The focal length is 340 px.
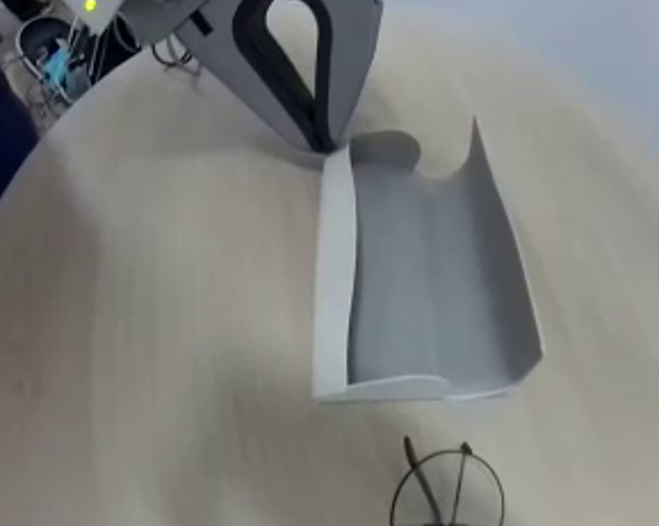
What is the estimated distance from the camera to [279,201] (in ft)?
0.697

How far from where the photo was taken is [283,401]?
14.9cm

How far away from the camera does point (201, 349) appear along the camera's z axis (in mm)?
160

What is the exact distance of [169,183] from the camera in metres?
0.214

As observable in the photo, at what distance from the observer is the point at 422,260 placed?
0.199 m

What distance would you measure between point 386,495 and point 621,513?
0.153 meters

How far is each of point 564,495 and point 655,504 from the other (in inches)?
3.46

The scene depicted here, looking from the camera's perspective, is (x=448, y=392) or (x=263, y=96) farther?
(x=263, y=96)

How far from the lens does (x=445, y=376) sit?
0.159 m

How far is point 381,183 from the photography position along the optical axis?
0.752ft

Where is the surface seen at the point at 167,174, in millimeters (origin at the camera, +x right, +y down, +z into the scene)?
(-98, -55, 217)

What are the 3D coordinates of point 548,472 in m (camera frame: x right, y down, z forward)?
(0.112, 0.109, 0.133)

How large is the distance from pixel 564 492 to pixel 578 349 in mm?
96

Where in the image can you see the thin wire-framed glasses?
[450,488]

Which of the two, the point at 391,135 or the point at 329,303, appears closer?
the point at 329,303

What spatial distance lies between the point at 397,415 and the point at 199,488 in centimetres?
9.4

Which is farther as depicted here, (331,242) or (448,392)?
(331,242)

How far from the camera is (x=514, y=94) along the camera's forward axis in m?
0.362
